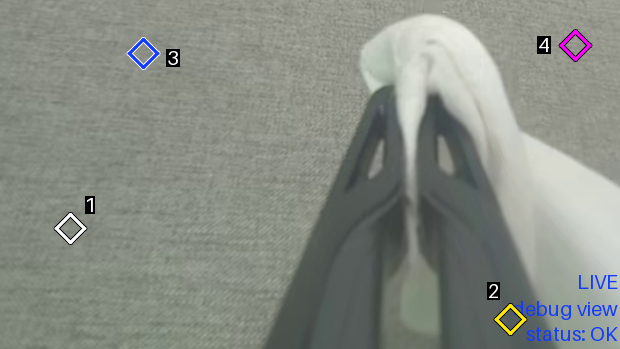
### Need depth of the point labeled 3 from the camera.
7.7 in.

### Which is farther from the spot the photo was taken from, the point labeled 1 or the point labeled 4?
The point labeled 4.

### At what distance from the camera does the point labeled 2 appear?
2.5 in.

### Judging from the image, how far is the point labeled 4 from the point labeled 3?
6.0 in.

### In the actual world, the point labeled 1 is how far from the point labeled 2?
5.1 in.

